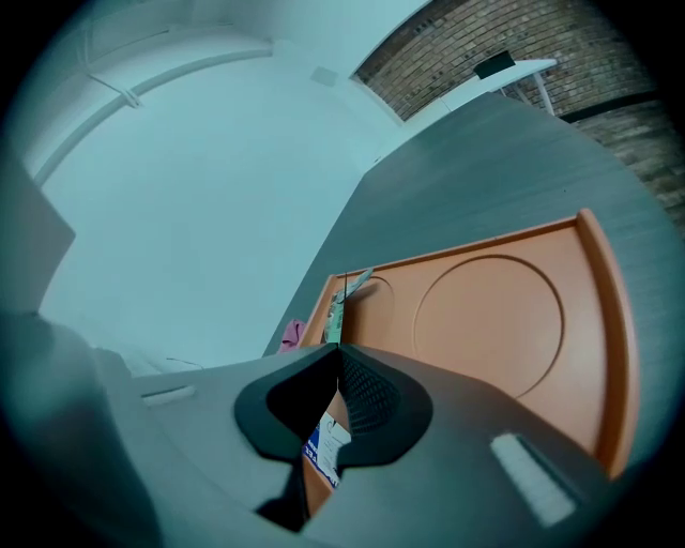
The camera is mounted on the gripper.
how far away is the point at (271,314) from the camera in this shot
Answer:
20 inches
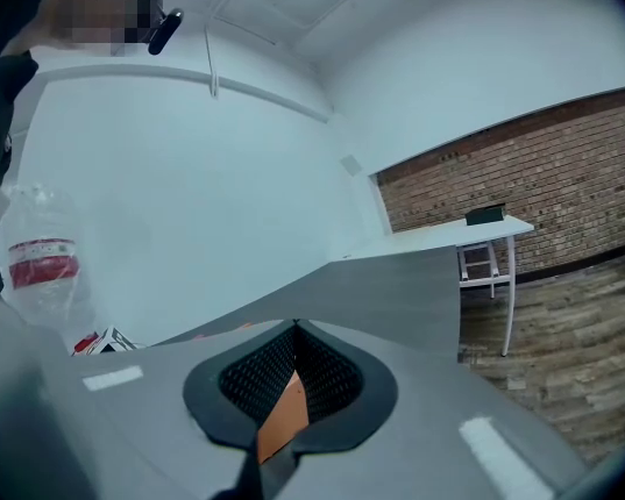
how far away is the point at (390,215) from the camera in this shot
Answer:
66 inches
